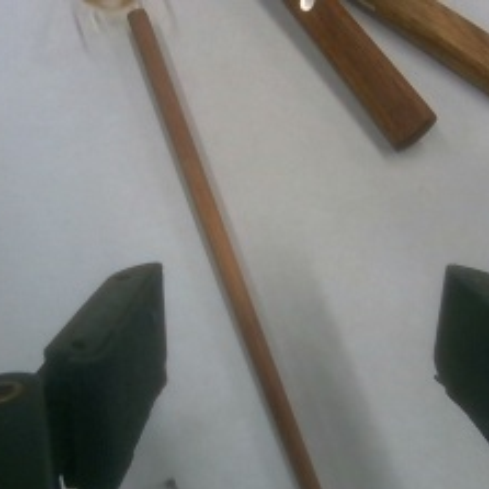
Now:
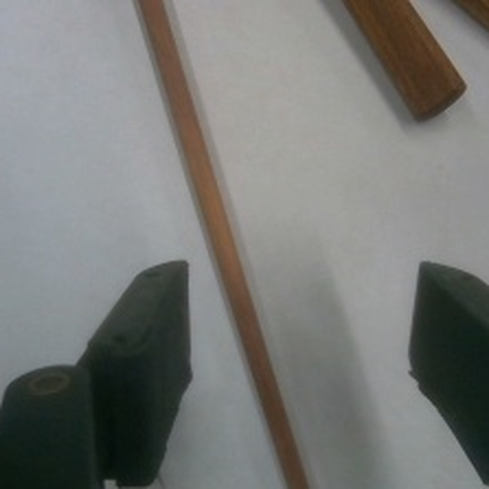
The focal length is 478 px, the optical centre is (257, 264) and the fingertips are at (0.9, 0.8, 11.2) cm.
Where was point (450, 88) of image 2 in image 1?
[423, 120]
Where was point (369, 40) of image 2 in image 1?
[347, 83]
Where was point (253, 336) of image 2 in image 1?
[261, 350]
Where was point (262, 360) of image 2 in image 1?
[270, 373]
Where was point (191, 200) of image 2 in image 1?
[197, 229]
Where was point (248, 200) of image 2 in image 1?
[249, 227]
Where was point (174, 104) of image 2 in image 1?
[178, 147]
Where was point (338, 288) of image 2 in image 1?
[338, 303]
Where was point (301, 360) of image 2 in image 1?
[307, 371]
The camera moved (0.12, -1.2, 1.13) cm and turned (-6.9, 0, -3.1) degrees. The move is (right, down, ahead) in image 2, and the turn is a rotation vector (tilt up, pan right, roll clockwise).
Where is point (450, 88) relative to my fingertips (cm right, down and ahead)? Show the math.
In image 1: (423, 120)
Lens distortion: small
Without the rotation = (423, 120) rotated by (6.9, 0, 3.1) degrees = (440, 64)
Disparity in y = 64 − 88 = -24 px
Pixels from centre = 64 − 264 = -200 px
Depth = (focal length × move down − pixels from centre × move ahead) / disparity = (478 × (-1.2) − (-200) × 1.13) / (-24) = (-573.6 − (-226)) / (-24) = -347.6 / (-24) = 14.5 cm
Right of the camera = (x − centre x) × depth / focal length = (450 − 257) × 14.5 / 478 = 5.9 cm
Down from the camera = (y − centre y) × depth / focal length = (88 − 264) × 14.5 / 478 = -5.3 cm
From the fingertips = (right, down, depth) − fingertips = (5.9, -5.3, 14.5) − (0.9, 0.8, 11.2) = (5.0, -6.1, 3.3) cm
Between the fingers? no
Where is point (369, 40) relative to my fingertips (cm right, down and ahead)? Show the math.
In image 1: (347, 83)
Lens distortion: small
Without the rotation = (347, 83) rotated by (6.9, 0, 3.1) degrees = (364, 19)
Disparity in y = 19 − 40 = -21 px
Pixels from centre = 19 − 264 = -245 px
Depth = (focal length × move down − pixels from centre × move ahead) / disparity = (478 × (-1.2) − (-245) × 1.13) / (-21) = (-573.6 − (-276.85)) / (-21) = -296.75 / (-21) = 14.1 cm
Right of the camera = (x − centre x) × depth / focal length = (369 − 257) × 14.1 / 478 = 3.3 cm
Down from the camera = (y − centre y) × depth / focal length = (40 − 264) × 14.1 / 478 = -6.6 cm
From the fingertips = (right, down, depth) − fingertips = (3.3, -6.6, 14.1) − (0.9, 0.8, 11.2) = (2.4, -7.4, 2.9) cm
Between the fingers? no
